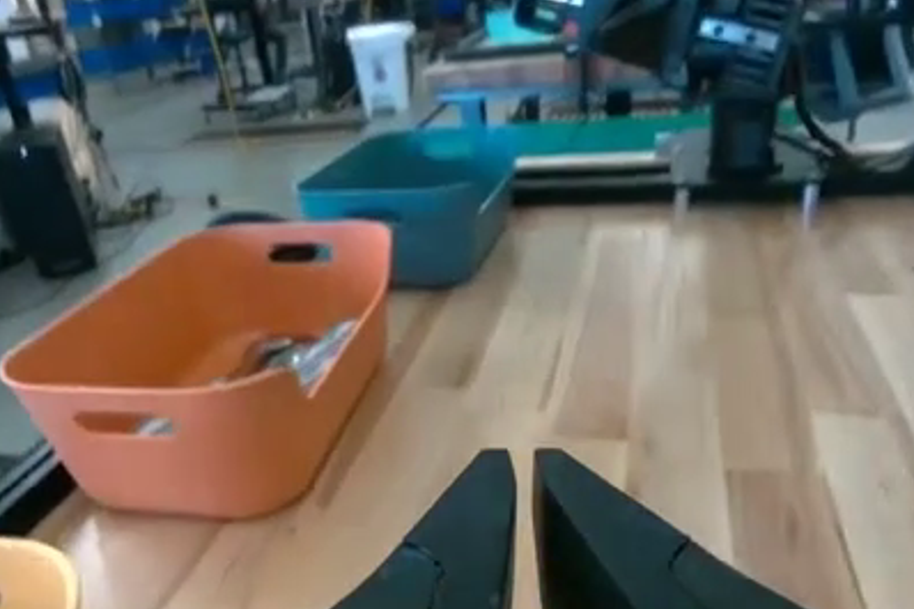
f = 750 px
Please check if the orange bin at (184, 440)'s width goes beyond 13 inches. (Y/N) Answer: N.
